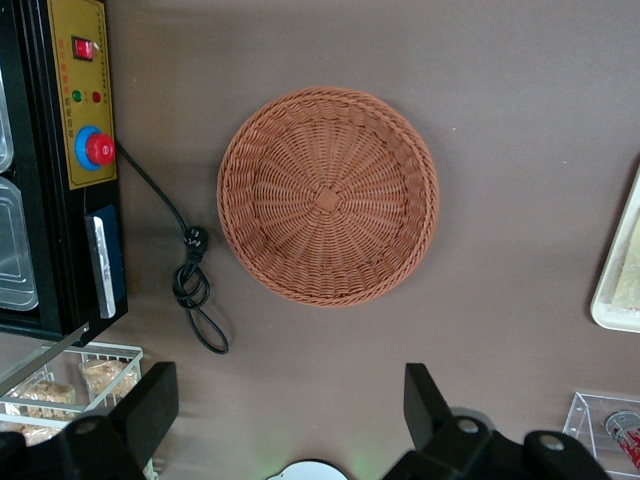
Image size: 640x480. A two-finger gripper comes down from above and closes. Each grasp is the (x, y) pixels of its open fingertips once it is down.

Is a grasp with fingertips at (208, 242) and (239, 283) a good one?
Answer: No

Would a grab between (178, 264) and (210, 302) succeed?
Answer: Yes

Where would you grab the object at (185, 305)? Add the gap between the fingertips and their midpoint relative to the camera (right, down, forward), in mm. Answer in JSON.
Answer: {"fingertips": [[173, 268], [207, 265]], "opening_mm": 60, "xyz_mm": [-212, 36, 623]}

